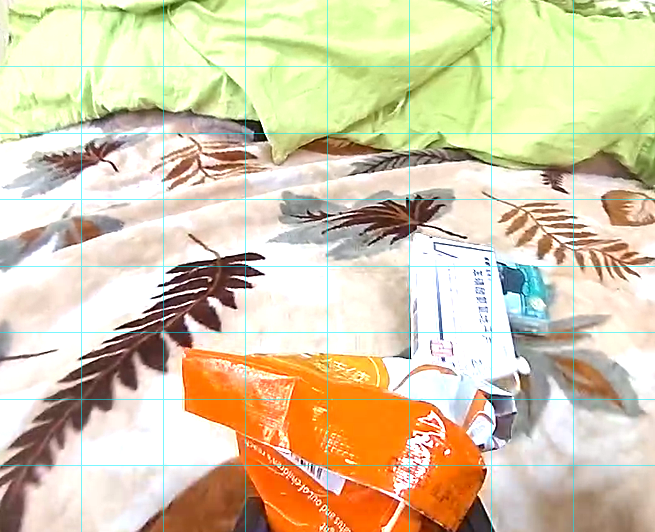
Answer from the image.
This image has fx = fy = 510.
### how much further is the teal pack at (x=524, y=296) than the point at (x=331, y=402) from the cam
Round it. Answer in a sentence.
Along the viewing axis, the teal pack at (x=524, y=296) lies beyond the point at (x=331, y=402) by 20 centimeters.

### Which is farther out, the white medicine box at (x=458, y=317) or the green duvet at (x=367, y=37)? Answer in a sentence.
For the white medicine box at (x=458, y=317) versus the green duvet at (x=367, y=37), the deeper object is the green duvet.

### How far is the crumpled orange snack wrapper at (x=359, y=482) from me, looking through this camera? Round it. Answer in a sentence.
The crumpled orange snack wrapper at (x=359, y=482) sits 9 centimeters from the camera.

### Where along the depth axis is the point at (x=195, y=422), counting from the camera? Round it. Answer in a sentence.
The scene depth at the point at (x=195, y=422) is 22 centimeters.

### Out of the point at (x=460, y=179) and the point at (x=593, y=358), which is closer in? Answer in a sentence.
Weighing the point at (x=460, y=179) against the point at (x=593, y=358) for camera distance, the nearer is the point at (x=593, y=358).

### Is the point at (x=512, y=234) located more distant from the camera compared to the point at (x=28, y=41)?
no

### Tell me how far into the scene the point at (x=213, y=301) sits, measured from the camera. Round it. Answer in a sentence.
The scene depth at the point at (x=213, y=301) is 29 centimeters.

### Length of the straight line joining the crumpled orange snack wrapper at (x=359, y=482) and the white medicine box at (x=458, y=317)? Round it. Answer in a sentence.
Between the crumpled orange snack wrapper at (x=359, y=482) and the white medicine box at (x=458, y=317), the distance is 19 centimeters.

